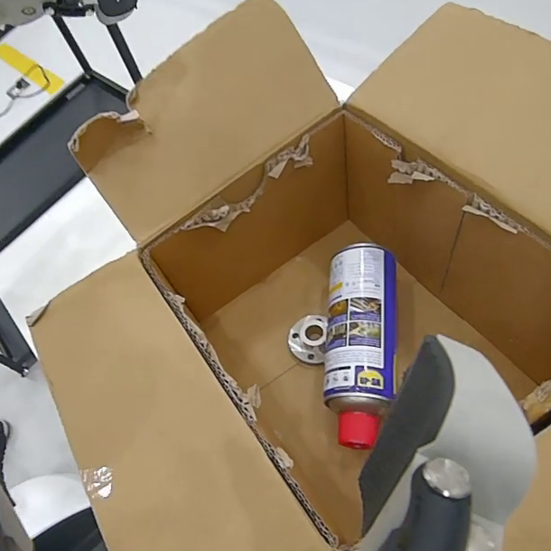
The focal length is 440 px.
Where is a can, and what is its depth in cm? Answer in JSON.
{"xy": [361, 285], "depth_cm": 42.1}
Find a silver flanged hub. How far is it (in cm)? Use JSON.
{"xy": [309, 331], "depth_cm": 48.2}
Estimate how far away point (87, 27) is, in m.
2.220
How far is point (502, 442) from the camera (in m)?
0.079
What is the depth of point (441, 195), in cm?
35.7
